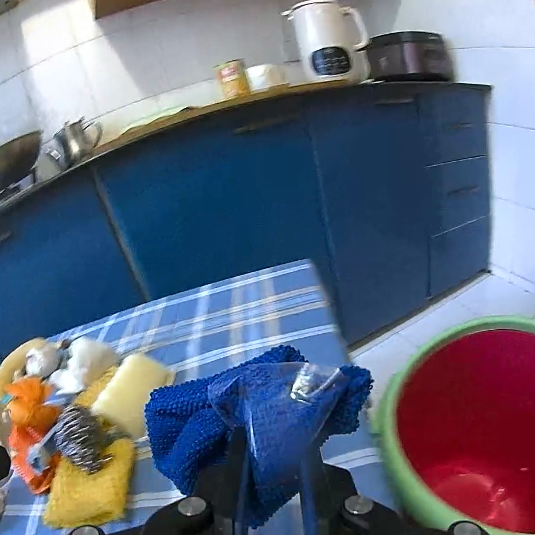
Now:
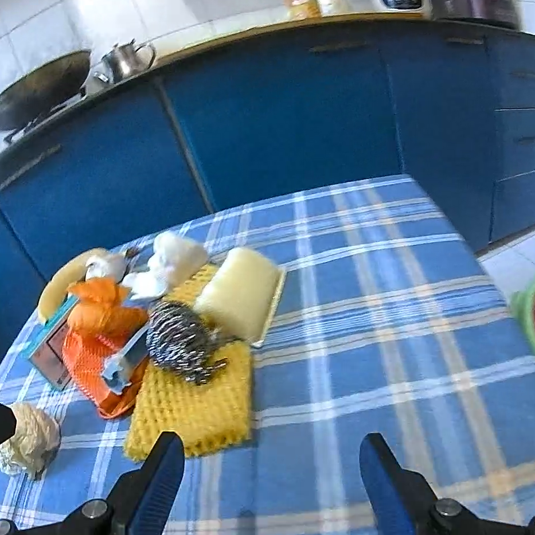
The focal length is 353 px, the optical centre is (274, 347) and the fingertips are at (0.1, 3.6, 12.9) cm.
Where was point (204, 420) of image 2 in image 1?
[94, 501]
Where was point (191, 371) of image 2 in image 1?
[84, 464]
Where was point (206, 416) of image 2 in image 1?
[95, 498]
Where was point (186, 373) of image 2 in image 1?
[81, 465]
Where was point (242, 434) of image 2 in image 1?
[117, 514]
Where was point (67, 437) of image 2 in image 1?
[9, 505]
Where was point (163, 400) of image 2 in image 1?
[69, 484]
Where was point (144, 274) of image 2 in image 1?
[66, 372]
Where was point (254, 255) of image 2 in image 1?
[146, 360]
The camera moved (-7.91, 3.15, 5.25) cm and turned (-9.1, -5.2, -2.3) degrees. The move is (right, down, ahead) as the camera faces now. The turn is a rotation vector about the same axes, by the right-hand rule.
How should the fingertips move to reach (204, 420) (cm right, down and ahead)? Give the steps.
Match in image 1: (94, 501)
Lens distortion: too large to triangulate
Depth by eye ≈ 19.7 cm
Right of the camera ≈ -4.0 cm
Down from the camera ≈ 4.2 cm
From the fingertips = (right, down, depth) − fingertips = (-4.0, 4.2, 19.7) − (0.1, 3.6, 12.9) = (-4.1, 0.6, 6.8) cm
Would closing now pinch that exact spot? no
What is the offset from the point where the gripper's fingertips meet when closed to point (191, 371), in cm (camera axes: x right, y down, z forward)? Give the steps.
Match in image 1: (84, 464)
Lens distortion: too large to triangulate
Depth by eye ≈ 20.9 cm
Right of the camera = (x − centre x) × depth / focal length = (191 − 274) × 20.9 / 353 = -4.9 cm
Down from the camera = (y − centre y) × depth / focal length = (371 − 347) × 20.9 / 353 = 1.4 cm
From the fingertips = (right, down, depth) − fingertips = (-4.9, 1.4, 20.9) − (0.1, 3.6, 12.9) = (-5.0, -2.2, 8.0) cm
Would closing now pinch that exact spot? no
